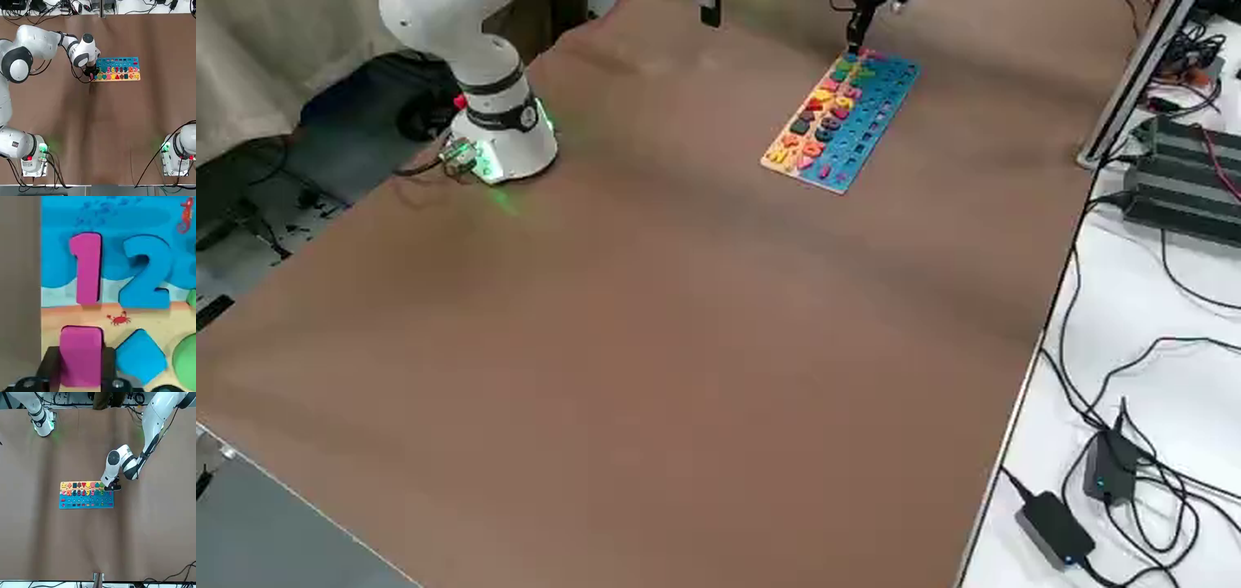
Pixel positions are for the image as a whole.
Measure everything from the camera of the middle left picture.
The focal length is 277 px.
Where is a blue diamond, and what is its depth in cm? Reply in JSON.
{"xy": [140, 356], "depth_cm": 15.2}
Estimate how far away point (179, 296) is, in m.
0.148
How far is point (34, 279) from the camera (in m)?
0.156
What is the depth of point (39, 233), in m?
0.150
